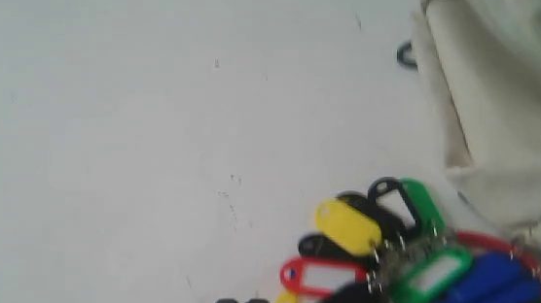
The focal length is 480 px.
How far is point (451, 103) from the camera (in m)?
0.308
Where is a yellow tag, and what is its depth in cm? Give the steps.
Pixel: (343, 223)
Endpoints: (337, 243), (358, 211)
Span in pixels = √((358 − 337)² + (243 − 211)²) = 38 px
Real span ≈ 2.3 cm
Depth = focal length × real span / span in pixels = 480 × 2.3 / 38 = 29.1 cm
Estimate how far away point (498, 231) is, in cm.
26.4
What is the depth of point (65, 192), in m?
0.350
